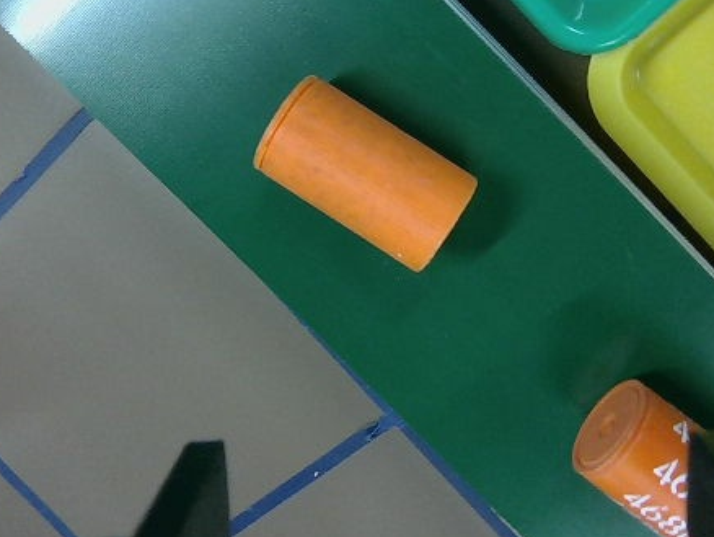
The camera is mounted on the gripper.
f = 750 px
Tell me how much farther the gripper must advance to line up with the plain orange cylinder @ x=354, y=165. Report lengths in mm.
about 139 mm
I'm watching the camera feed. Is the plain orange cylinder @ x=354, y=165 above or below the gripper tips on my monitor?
above
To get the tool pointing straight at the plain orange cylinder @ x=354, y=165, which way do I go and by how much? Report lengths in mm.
29 mm to the left, 52 mm up
